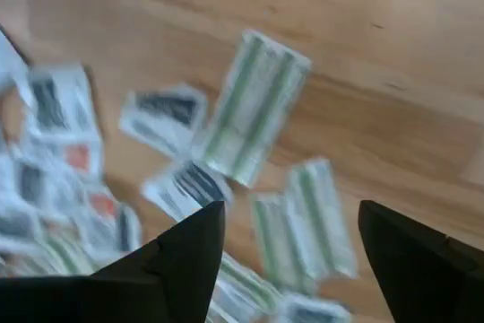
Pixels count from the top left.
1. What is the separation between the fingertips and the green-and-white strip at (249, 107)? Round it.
9 centimetres
